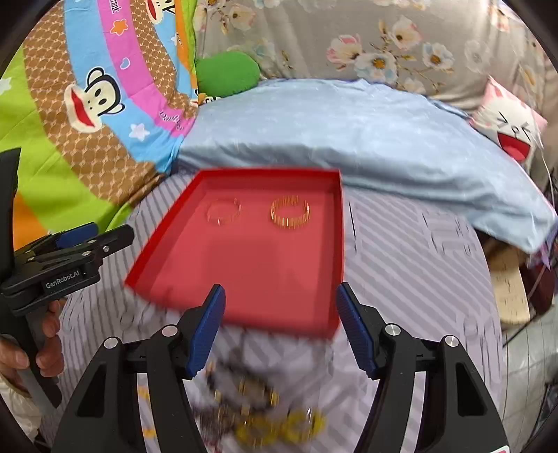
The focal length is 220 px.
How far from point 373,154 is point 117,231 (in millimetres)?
431

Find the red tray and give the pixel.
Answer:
[337, 244]

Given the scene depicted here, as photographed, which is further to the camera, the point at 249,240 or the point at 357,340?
the point at 249,240

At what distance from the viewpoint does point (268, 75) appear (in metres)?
0.944

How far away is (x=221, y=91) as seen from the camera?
835mm

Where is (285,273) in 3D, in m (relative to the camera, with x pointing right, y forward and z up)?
(0.006, 0.256, -0.046)

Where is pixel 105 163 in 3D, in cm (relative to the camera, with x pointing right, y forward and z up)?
(-41.7, 37.1, 17.0)

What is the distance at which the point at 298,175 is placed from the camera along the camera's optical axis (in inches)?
13.08

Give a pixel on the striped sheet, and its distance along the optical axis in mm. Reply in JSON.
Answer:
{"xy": [412, 265], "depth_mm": 240}

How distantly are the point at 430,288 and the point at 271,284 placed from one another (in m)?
0.200

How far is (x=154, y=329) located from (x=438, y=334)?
0.331 metres

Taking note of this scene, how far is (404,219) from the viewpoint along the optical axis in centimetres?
29.6

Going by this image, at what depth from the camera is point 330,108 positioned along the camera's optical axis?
59.0 centimetres

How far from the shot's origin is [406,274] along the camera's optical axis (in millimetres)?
233

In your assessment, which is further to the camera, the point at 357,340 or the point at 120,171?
the point at 120,171

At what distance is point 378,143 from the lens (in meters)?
0.413

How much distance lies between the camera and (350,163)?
15.66 inches

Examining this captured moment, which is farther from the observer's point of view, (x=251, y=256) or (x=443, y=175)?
(x=443, y=175)

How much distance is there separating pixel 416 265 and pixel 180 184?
0.458m
